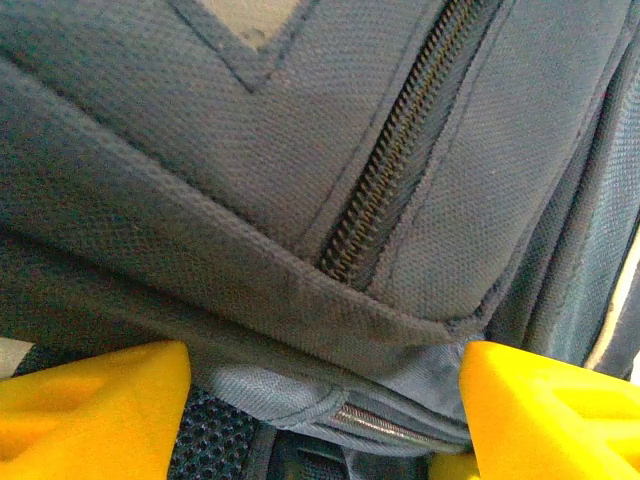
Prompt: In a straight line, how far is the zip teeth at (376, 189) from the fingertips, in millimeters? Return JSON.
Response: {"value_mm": 45}

